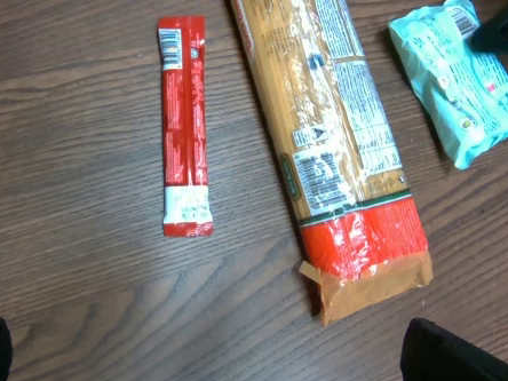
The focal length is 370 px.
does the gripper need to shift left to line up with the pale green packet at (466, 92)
No
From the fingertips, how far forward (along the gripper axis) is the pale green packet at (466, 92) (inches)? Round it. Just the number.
8
